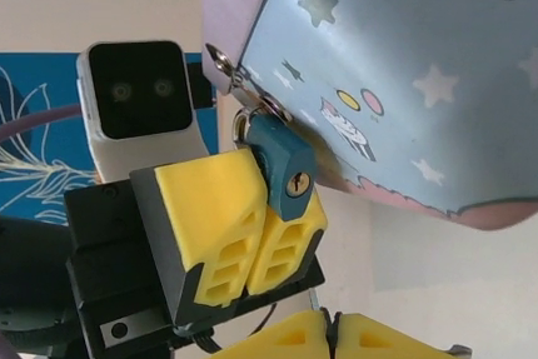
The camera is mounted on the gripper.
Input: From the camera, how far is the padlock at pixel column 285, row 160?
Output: Approximately 13.6 cm.
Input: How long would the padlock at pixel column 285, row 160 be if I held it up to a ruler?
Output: Approximately 3.2 cm.
